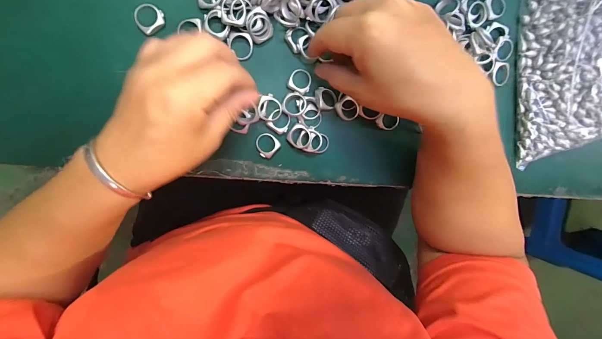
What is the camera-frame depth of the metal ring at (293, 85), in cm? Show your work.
Opposite edges: (305, 70), (295, 91)
Actual span across the view: about 2.2 cm
Apparent span = sqrt((305 - 295)^2 + (91 - 70)^2) = 23 px
Focal length: about 290 px
Distance from the camera = focal length * actual span / apparent span = 290 * 2.2 / 23 = 27.7 cm
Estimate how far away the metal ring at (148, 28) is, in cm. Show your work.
Opposite edges: (139, 5), (158, 30)
Actual span across the view: about 2.7 cm
Apparent span = sqrt((158 - 139)^2 + (30 - 5)^2) = 31 px
Distance from the camera = focal length * actual span / apparent span = 290 * 2.7 / 31 = 25.3 cm
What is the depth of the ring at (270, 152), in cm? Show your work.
Opposite edges: (257, 136), (275, 152)
Actual span across the view: about 2.3 cm
Apparent span = sqrt((275 - 257)^2 + (152 - 136)^2) = 24 px
Distance from the camera = focal length * actual span / apparent span = 290 * 2.3 / 24 = 27.8 cm
